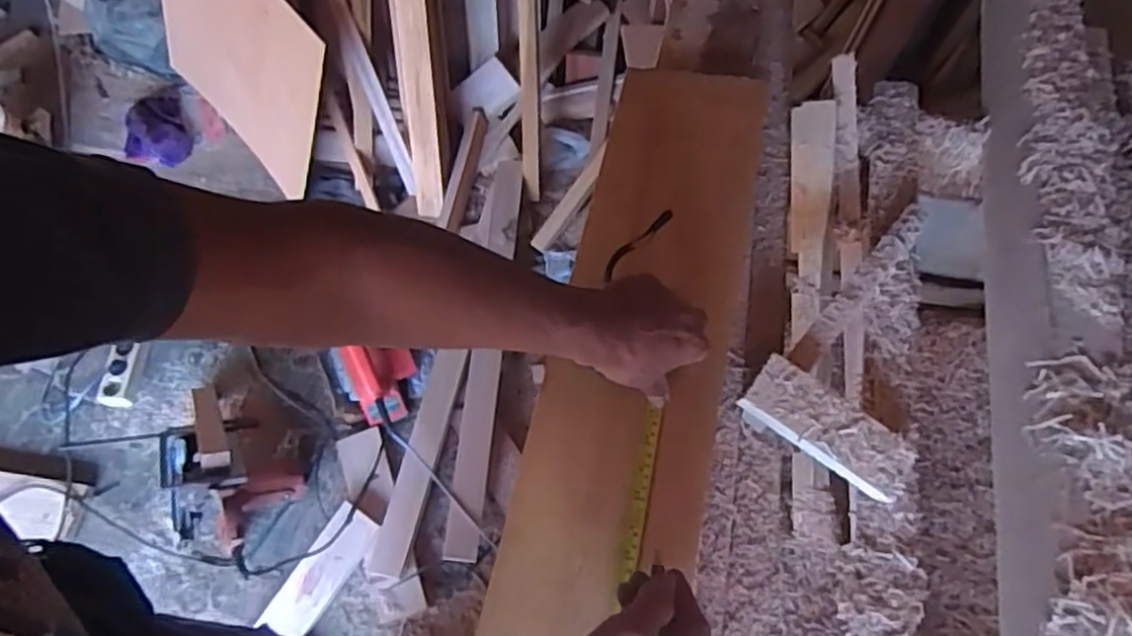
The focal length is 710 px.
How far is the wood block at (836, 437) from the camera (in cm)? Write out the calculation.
Endpoints: (752, 383), (908, 484)
True span ≈ 19.2 cm
Apparent span = sqrt((908 - 752)^2 + (484 - 383)^2) = 186 px
Distance from the camera = focal length * true span / apparent span = 710 * 19.2 / 186 = 73.3 cm
